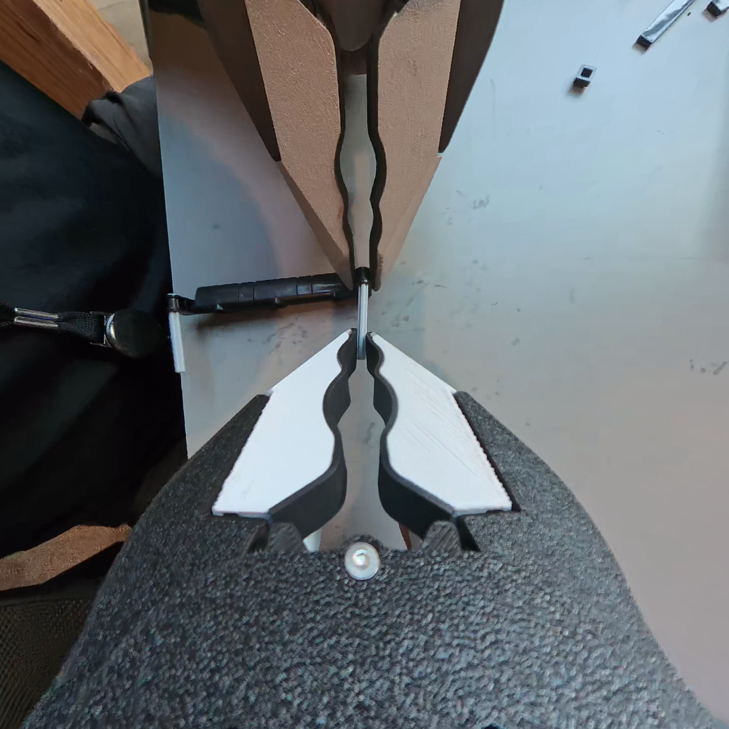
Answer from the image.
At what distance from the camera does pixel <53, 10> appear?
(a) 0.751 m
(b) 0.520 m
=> (b) 0.520 m
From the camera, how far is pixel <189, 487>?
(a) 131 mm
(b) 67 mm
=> (b) 67 mm
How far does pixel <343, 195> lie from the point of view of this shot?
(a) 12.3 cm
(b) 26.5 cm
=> (a) 12.3 cm
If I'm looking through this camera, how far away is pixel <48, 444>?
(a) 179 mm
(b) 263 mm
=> (a) 179 mm
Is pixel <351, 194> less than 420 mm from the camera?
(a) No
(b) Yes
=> (b) Yes
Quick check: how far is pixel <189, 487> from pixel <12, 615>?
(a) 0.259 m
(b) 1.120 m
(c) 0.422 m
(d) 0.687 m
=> (a) 0.259 m
